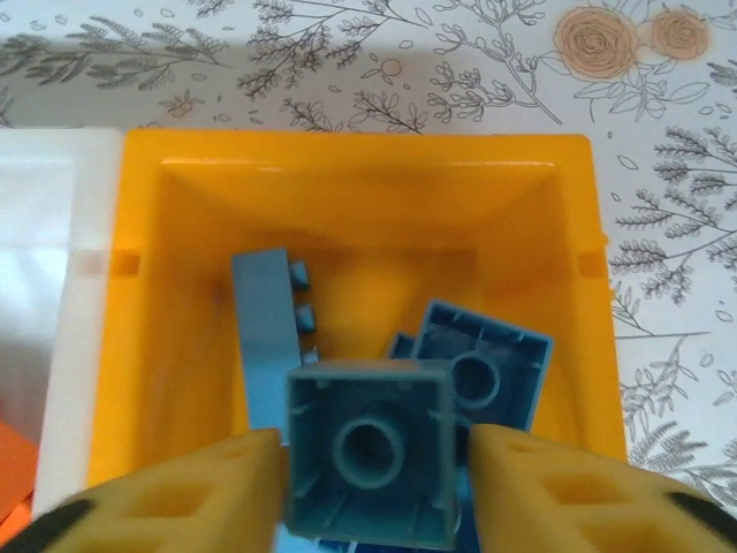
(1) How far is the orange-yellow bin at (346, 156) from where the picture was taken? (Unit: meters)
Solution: 0.114 m.
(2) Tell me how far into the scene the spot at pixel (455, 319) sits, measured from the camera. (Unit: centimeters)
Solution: 11.5 cm.
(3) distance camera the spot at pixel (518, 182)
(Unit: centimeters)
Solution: 12.3 cm.
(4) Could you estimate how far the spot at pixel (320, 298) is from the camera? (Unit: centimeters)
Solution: 18.0 cm.
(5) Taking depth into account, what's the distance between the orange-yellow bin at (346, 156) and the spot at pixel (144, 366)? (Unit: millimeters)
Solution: 70 mm.
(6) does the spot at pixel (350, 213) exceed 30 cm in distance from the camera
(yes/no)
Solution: No.
